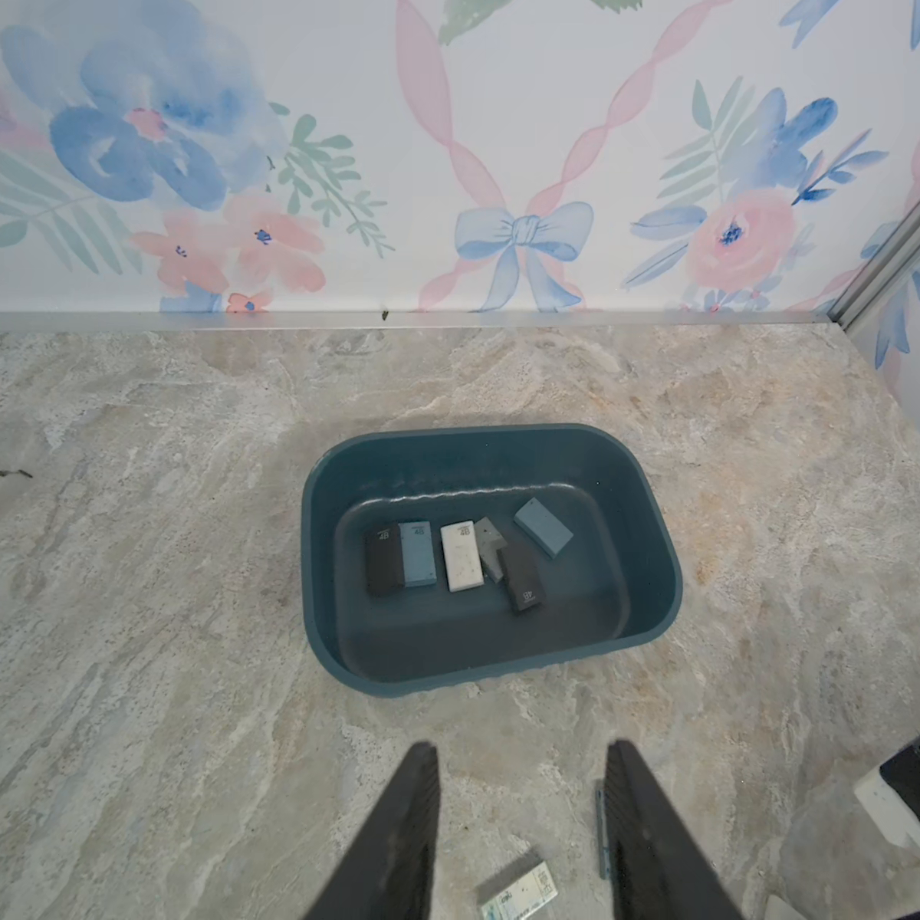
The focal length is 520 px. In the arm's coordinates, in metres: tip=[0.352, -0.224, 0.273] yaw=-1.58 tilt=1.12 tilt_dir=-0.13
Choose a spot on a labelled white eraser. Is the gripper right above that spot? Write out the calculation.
Labelled white eraser: pixel (517, 892)
Going straight down, the gripper lands at: (419, 839)
Gap right in the image: about 0.056 m
Gap up in the image: about -0.022 m
Image right, in the arm's axes = (cos(yaw), sin(yaw)) = (cos(-1.58), sin(-1.58)) = (-0.009, -1.000)
Image up, in the arm's axes = (-sin(yaw), cos(yaw)) = (1.000, -0.009)
Move = gap right * image right + gap up * image up = 0.056 * (-0.009, -1.000) + (-0.022) * (1.000, -0.009) = (-0.023, -0.056) m
Goal = tip + move = (0.352, -0.224) + (-0.023, -0.056) = (0.329, -0.280) m
Distance to move = sqrt((-0.023)^2 + (-0.056)^2) = 0.061 m
Lined up (within 0.02 m)? 0.061 >= 0.02, so no
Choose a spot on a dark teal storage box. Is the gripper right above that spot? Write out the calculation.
Dark teal storage box: pixel (459, 626)
Going straight down, the gripper lands at: (419, 839)
Gap right in the image: about 0.014 m
Gap up in the image: about 0.117 m
Image right, in the arm's axes = (cos(yaw), sin(yaw)) = (cos(-1.58), sin(-1.58)) = (-0.009, -1.000)
Image up, in the arm's axes = (-sin(yaw), cos(yaw)) = (1.000, -0.009)
Move = gap right * image right + gap up * image up = 0.014 * (-0.009, -1.000) + 0.117 * (1.000, -0.009) = (0.117, -0.015) m
Goal = tip + move = (0.352, -0.224) + (0.117, -0.015) = (0.469, -0.239) m
Distance to move = sqrt(0.117^2 + (-0.015)^2) = 0.118 m
Lined up (within 0.02 m)? 0.118 >= 0.02, so no
